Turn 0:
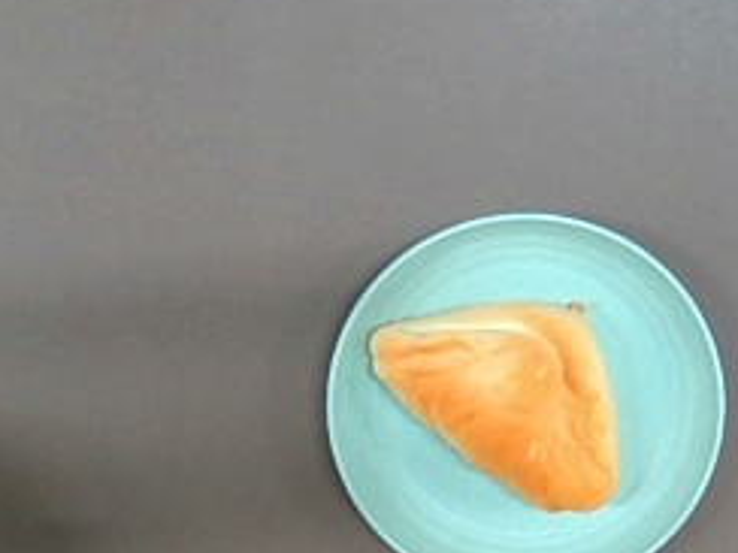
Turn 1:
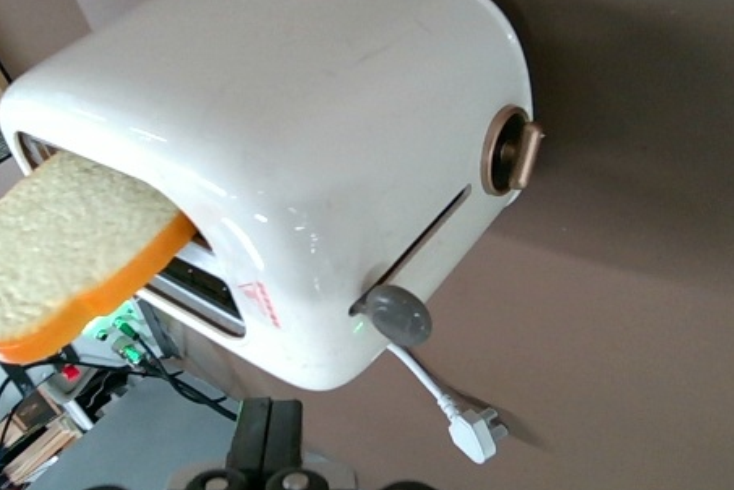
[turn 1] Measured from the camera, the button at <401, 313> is 203 mm away.
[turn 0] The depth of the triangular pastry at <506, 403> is 563 mm.
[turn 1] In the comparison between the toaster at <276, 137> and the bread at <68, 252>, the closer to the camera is the toaster.
